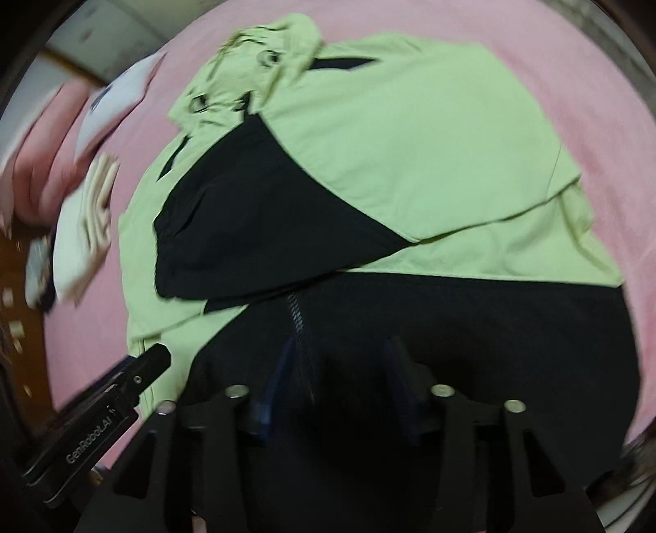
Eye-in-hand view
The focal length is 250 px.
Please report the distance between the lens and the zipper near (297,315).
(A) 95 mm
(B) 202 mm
(B)
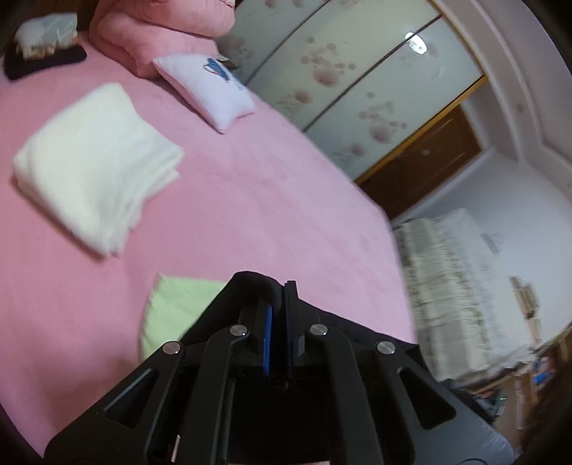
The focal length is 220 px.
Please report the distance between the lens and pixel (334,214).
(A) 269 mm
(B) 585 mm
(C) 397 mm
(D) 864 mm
(D)
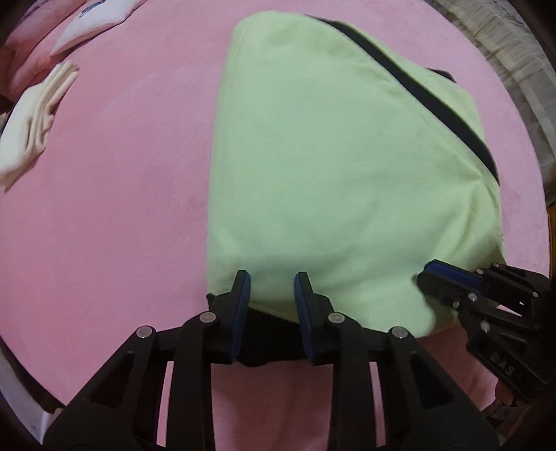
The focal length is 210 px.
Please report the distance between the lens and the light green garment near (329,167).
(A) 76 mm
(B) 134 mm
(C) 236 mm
(B)
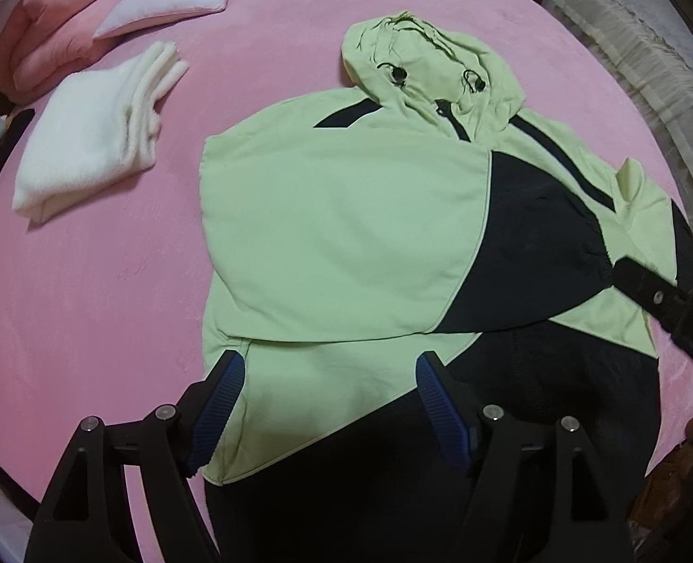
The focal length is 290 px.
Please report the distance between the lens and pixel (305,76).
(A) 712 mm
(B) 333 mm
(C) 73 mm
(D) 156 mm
(B)
